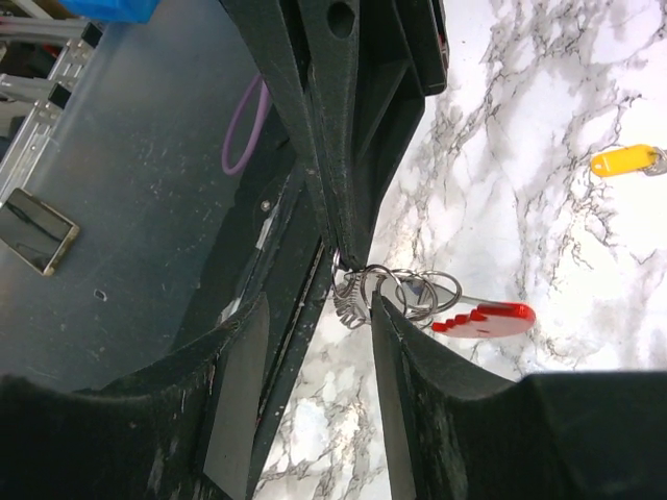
**What about the yellow tag, within 70cm of the jaw tips? (Y/N)**
Y

